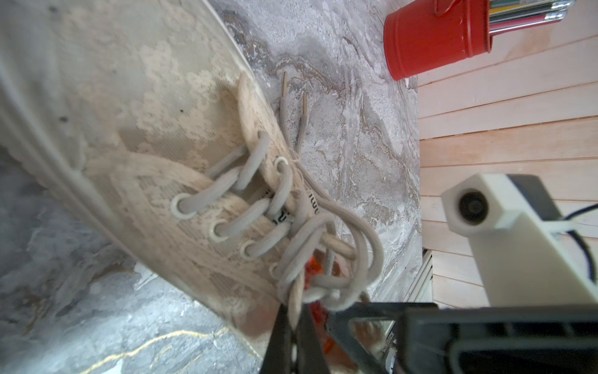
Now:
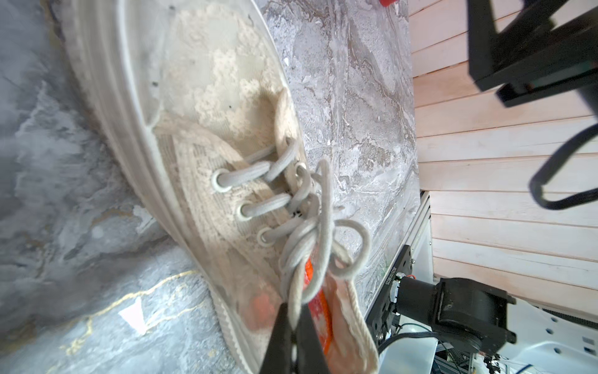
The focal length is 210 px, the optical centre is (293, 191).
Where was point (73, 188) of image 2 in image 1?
[83, 243]
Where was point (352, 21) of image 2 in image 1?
[365, 93]
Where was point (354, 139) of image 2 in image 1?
[359, 198]
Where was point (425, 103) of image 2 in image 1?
[430, 165]
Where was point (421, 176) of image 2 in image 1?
[424, 235]
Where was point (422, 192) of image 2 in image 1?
[425, 251]
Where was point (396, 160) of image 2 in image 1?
[400, 218]
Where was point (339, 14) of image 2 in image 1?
[354, 87]
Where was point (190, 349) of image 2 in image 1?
out of view
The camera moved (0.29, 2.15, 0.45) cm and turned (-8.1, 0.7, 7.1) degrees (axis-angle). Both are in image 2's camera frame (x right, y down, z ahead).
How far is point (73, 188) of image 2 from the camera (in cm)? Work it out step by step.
Same point in image 1: (83, 243)
Lens distortion: small
With the camera's turn undone = (83, 243) rotated by (8.1, -0.7, -7.1) degrees = (91, 238)
Disparity in y = 238 - 188 = 50 px
Pixels from centre = 238 - 191 = 47 px
Depth = (focal length · move down - pixels from centre · move ahead) / disparity = (210 · 2.15 - 47 · 0.45) / 50 = (451.5 - 21.15) / 50 = 430.35 / 50 = 8.6 cm
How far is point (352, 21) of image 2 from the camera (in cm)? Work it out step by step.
Same point in image 1: (365, 93)
Lens distortion: small, but non-square pixels can throw off triangulation
Depth ≈ 25.0 cm
